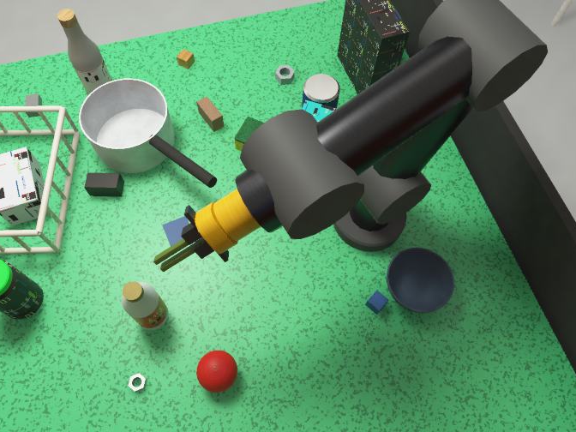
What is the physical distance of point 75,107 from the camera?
3.625 feet

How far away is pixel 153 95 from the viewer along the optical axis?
1.047m

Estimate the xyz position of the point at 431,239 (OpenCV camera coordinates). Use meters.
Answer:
(0.284, 0.047, 0.989)

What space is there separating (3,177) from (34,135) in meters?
0.147

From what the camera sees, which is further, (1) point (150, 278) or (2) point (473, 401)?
(1) point (150, 278)

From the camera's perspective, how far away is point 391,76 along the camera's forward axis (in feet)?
2.000

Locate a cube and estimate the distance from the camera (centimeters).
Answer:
(376, 302), 90.2 centimeters

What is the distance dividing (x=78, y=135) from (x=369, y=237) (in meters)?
0.642

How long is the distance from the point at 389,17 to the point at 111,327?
2.547 feet

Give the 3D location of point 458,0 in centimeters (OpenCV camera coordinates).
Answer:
(20.9, -26.5, 61.4)

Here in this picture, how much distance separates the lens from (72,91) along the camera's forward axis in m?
1.124

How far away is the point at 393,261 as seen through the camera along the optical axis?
3.015 ft

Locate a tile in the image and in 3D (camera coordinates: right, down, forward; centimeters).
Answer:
[175, 230], at (-22.0, 2.8, 98.2)

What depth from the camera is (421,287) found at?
941 mm

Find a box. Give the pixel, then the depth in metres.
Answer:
(16, 185), 0.947 metres

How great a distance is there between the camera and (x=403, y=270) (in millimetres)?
951

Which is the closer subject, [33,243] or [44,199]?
[44,199]

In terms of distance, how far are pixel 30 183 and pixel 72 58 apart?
0.254m

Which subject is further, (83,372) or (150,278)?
(150,278)

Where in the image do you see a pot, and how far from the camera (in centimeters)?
(132, 124), 108.4 centimeters

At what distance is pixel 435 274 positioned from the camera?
94.1cm
